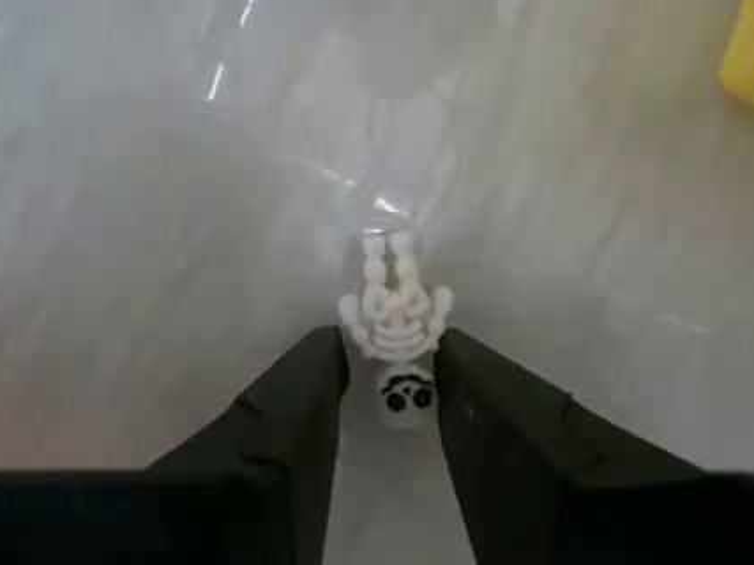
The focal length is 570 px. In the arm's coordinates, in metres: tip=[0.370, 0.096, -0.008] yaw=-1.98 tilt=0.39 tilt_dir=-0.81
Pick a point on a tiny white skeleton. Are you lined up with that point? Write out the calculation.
Tiny white skeleton: pixel (394, 313)
Where the gripper would land: (386, 352)
Gap right in the image ≈ -0.002 m
Gap up in the image ≈ 0.009 m
Image right, in the arm's axes = (cos(yaw), sin(yaw)) = (cos(-1.98), sin(-1.98)) = (-0.398, -0.917)
Image up, in the arm's axes = (-sin(yaw), cos(yaw)) = (0.917, -0.398)
Move = gap right × image right + gap up × image up = -0.002 × (-0.398, -0.917) + 0.009 × (0.917, -0.398) = (0.009, -0.002) m
Target = tip + move = (0.370, 0.096) + (0.009, -0.002) = (0.379, 0.094) m
Length of the move = √(0.009² + (-0.002)²) = 0.009 m
Lined up (within 0.02 m)? 0.009 < 0.02, so yes
